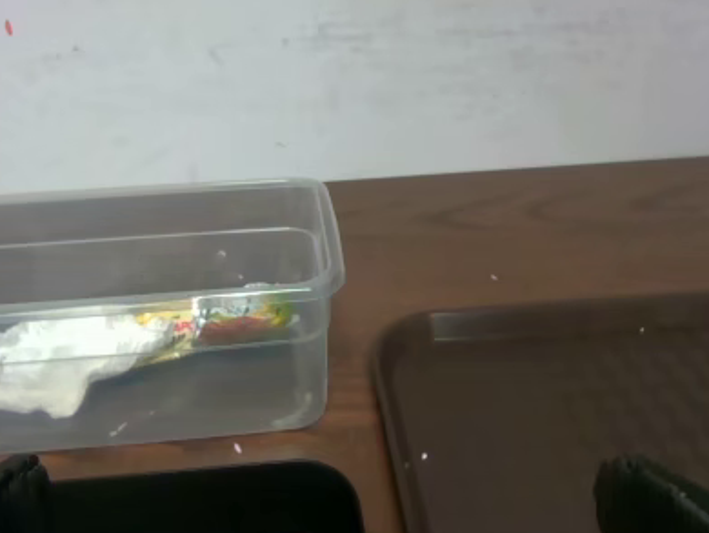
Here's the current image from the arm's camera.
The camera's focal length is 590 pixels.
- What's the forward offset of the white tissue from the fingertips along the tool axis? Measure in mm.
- 160 mm
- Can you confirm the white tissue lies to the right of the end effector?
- No
